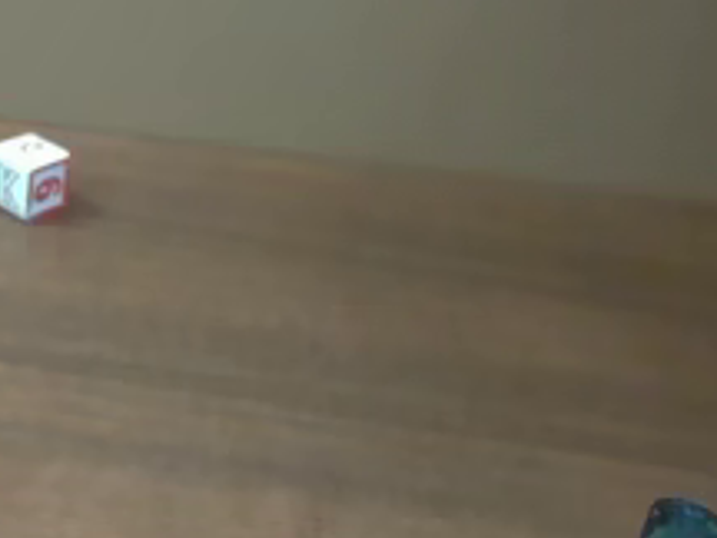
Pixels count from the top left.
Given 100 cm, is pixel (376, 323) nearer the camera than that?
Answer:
yes
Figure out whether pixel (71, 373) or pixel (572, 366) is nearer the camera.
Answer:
pixel (71, 373)
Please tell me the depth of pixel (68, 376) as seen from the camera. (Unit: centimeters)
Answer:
around 41.5 cm
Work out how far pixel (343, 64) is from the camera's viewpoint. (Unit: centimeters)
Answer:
around 63.1 cm
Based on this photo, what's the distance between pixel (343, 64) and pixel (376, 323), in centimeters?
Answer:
around 19.2 cm
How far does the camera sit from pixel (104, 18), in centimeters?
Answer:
around 59.3 cm
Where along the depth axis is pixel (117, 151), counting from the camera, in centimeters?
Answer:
around 60.2 cm
